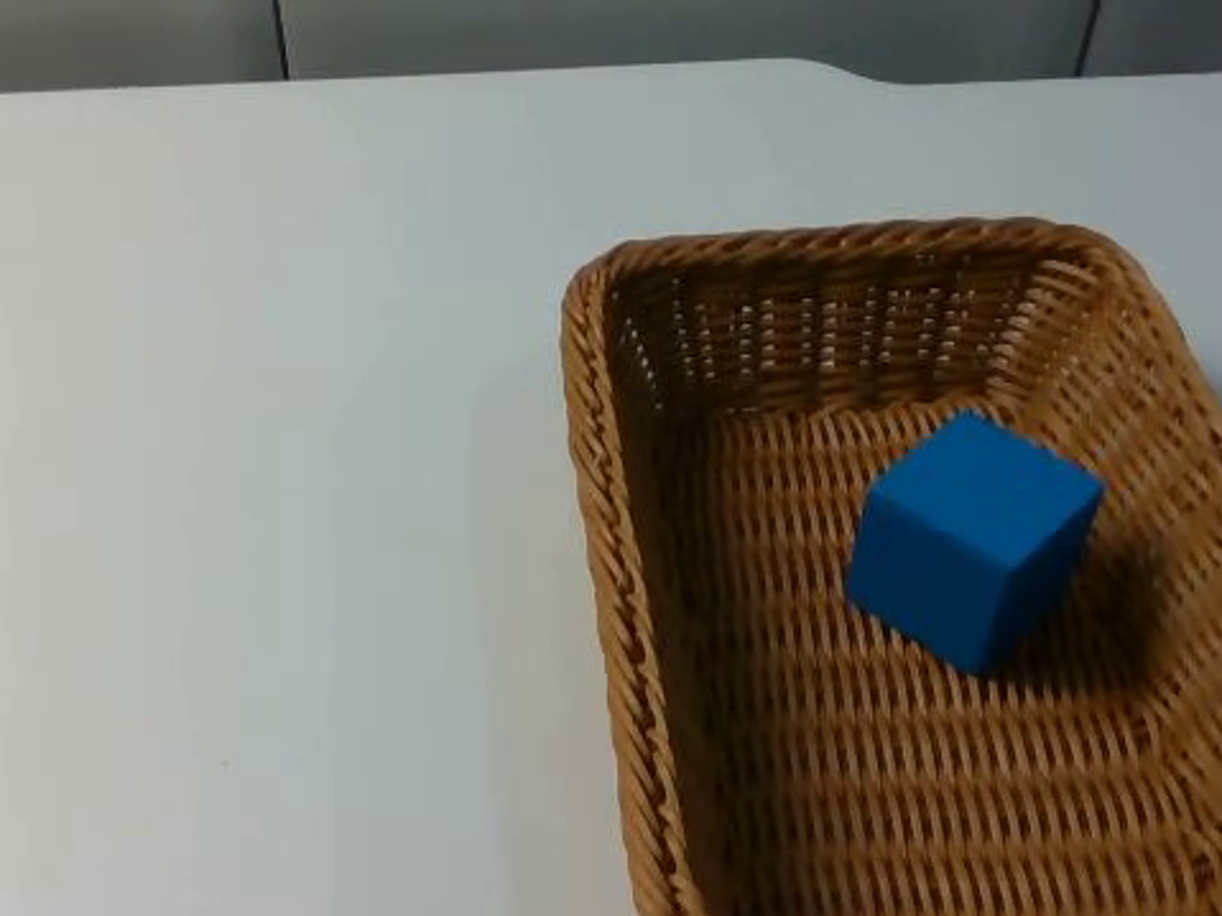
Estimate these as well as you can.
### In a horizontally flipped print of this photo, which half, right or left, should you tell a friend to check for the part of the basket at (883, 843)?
Left.

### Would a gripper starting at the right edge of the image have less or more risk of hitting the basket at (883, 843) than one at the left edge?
More.

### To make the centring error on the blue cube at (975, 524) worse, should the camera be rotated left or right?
Left.

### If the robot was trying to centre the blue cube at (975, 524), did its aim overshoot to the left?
Yes.

